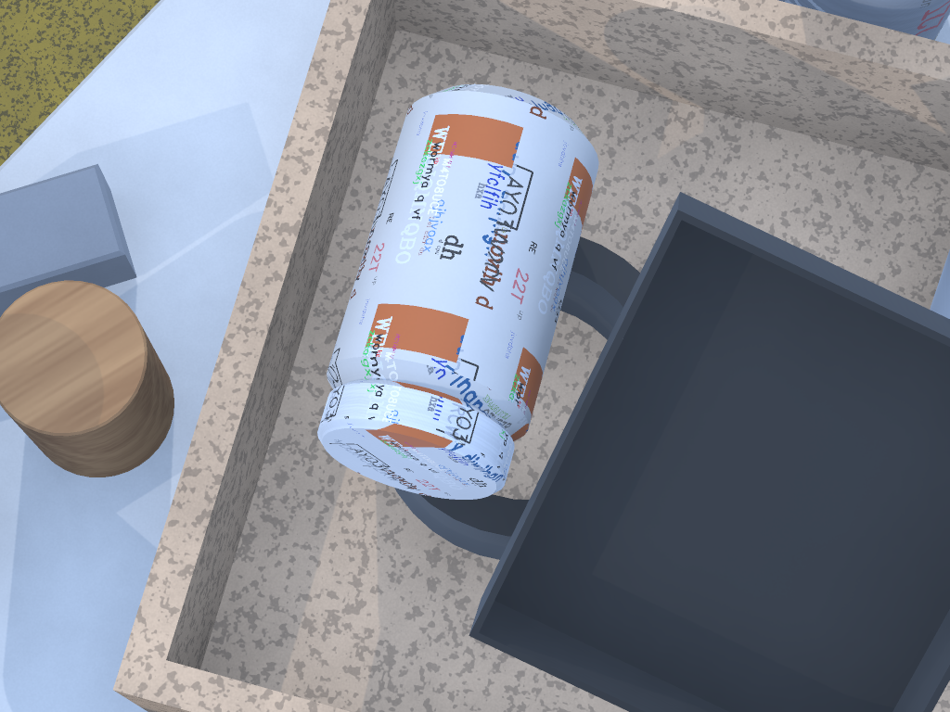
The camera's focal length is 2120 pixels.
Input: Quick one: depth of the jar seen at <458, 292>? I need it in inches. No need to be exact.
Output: 24 in
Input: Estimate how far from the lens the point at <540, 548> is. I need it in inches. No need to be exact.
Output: 25 in
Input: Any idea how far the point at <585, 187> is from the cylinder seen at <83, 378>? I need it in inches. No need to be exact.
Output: 6 in
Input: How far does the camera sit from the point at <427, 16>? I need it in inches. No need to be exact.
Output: 28 in
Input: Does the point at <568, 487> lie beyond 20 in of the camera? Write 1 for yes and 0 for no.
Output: 1
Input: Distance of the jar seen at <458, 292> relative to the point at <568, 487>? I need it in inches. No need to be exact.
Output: 3 in
